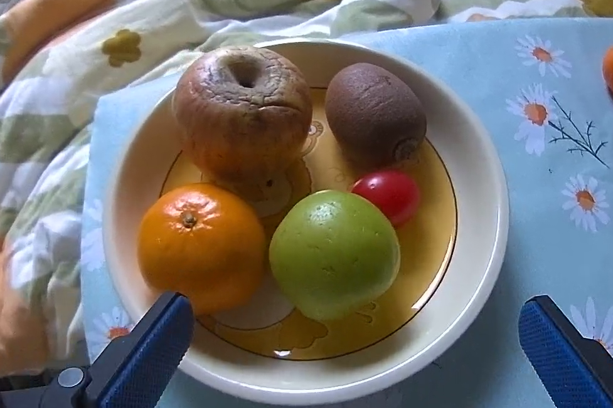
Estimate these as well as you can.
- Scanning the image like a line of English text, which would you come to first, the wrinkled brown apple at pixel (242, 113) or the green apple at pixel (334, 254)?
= the wrinkled brown apple
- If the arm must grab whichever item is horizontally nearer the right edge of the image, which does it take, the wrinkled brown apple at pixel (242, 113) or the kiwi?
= the kiwi
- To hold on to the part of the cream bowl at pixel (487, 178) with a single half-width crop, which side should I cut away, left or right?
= left
